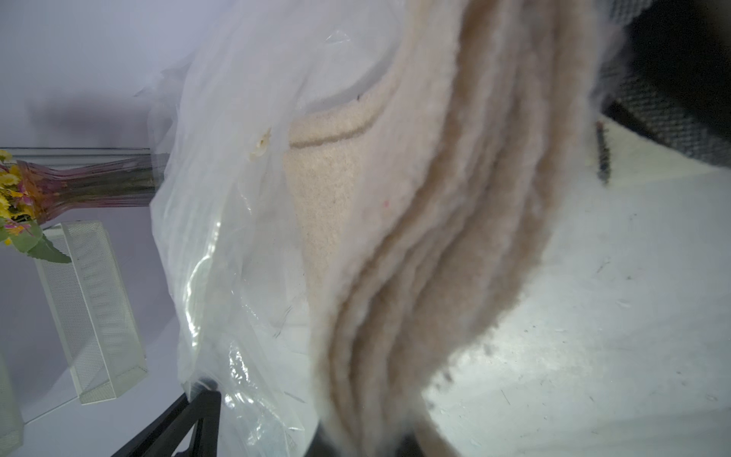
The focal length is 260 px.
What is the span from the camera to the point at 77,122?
19.13 inches

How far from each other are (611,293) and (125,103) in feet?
2.385

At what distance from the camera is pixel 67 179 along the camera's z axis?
0.410 metres

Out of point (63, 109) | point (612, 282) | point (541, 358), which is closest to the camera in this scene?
point (612, 282)

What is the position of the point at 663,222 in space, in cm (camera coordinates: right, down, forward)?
(18.1, -0.1, 15.3)

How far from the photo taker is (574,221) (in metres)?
0.177

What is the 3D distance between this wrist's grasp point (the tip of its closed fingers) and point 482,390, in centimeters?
21.1

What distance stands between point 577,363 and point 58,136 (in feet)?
2.848

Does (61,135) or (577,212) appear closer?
(577,212)

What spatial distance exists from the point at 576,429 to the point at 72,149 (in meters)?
0.921

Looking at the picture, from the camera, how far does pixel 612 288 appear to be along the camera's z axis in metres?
0.173

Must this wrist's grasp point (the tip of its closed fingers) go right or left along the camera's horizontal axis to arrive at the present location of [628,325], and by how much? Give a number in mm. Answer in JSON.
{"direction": "right", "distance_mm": 179}

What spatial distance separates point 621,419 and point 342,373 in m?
0.204

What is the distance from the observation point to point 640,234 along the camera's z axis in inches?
6.27

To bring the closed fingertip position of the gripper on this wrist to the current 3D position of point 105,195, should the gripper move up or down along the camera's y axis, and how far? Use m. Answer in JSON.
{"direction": "up", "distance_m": 0.097}

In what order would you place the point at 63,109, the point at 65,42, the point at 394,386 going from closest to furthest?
1. the point at 394,386
2. the point at 65,42
3. the point at 63,109

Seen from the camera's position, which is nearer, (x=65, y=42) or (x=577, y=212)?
(x=577, y=212)

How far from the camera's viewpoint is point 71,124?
488 millimetres

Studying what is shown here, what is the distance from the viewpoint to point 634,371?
175 millimetres

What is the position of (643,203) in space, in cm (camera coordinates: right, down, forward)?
(17.2, -1.2, 15.6)

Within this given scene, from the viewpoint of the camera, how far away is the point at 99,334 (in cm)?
48.9

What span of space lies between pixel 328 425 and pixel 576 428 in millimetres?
249

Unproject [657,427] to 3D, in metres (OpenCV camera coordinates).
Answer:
(0.202, 0.129, 0.174)

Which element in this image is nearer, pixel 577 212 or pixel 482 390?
pixel 577 212

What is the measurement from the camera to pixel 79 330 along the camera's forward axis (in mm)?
500

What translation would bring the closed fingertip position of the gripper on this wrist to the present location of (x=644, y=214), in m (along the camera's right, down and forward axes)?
(0.173, -0.056, 0.061)

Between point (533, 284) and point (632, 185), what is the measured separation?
8.5cm
